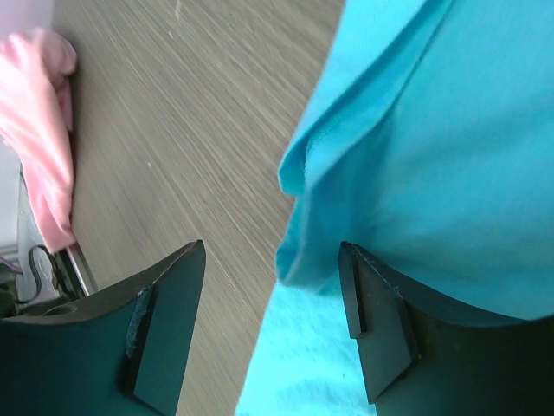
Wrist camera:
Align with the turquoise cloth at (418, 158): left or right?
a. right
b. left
a
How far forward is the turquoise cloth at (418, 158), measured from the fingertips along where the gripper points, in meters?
0.019 meters
